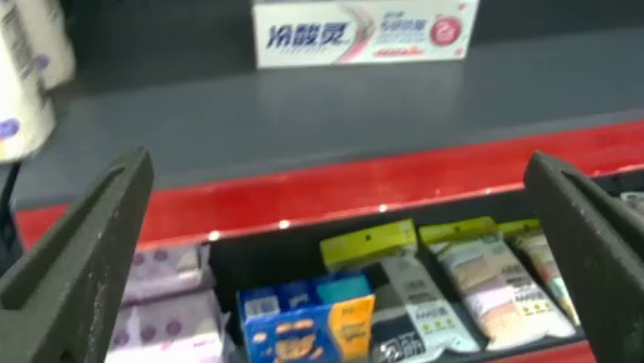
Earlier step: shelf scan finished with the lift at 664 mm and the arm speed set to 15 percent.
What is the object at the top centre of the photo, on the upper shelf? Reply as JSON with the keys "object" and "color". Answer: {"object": "long carton with Chinese lettering", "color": "white"}
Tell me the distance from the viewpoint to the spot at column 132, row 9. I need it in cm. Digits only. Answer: 54.2
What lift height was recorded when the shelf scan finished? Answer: 664 mm
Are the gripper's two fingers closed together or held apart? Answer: The two fingers are held apart.
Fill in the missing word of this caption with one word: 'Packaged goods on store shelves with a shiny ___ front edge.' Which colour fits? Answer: Red
